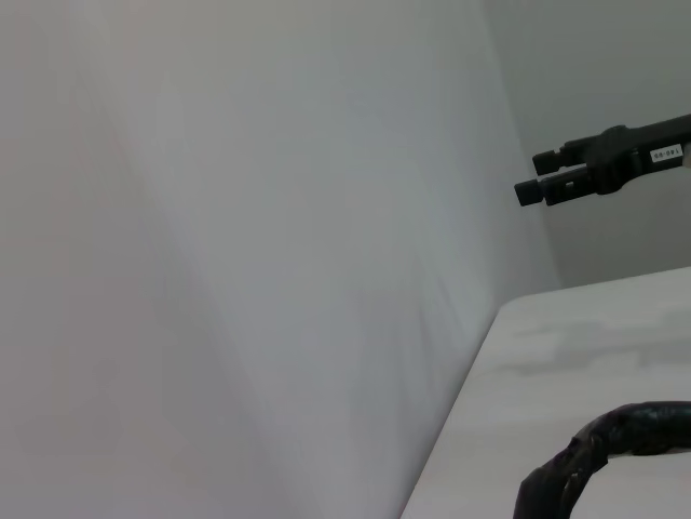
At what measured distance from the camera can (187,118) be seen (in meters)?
0.379

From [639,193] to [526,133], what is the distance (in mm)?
181

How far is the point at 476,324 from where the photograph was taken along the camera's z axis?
2.428ft

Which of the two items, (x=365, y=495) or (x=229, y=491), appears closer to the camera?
(x=229, y=491)

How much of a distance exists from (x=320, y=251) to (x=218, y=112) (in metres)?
0.130

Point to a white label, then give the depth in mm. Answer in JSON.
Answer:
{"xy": [667, 154], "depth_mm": 489}

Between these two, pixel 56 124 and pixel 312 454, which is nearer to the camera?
pixel 56 124

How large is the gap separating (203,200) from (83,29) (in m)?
0.107

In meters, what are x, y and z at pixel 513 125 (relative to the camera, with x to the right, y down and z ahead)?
(0.261, -0.203, 0.984)

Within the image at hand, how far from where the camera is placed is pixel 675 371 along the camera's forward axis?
1.823 ft

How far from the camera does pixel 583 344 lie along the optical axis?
0.651m

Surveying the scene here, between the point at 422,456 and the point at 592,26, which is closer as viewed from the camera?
the point at 422,456

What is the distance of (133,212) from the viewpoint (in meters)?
0.337

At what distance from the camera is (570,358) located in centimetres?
63.5

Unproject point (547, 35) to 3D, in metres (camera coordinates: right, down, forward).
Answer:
(0.295, -0.320, 0.935)

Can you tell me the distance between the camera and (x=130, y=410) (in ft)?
1.054

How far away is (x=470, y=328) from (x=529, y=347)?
0.217 ft

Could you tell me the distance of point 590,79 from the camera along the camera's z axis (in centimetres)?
93.1
